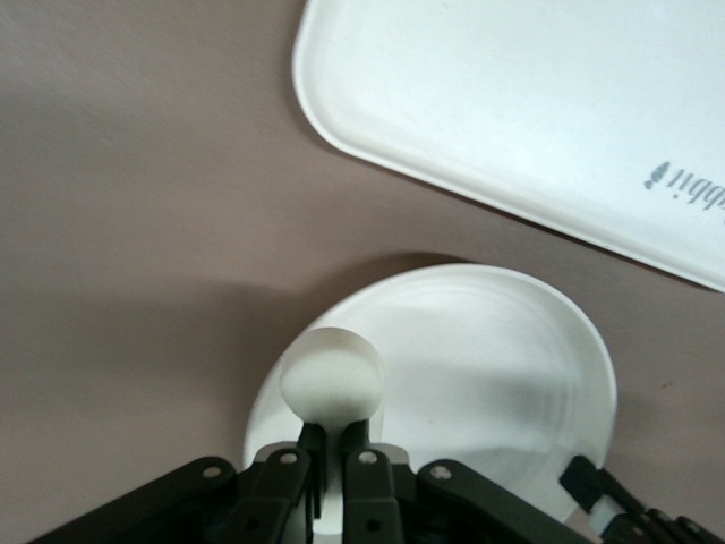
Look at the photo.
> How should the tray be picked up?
Grip it by its raised rim and keep it level as you lift.
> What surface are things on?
They are on a plain, brownish-beige surface.
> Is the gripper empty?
No, it's holding something white.
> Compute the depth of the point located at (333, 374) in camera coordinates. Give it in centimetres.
About 13.4 cm.
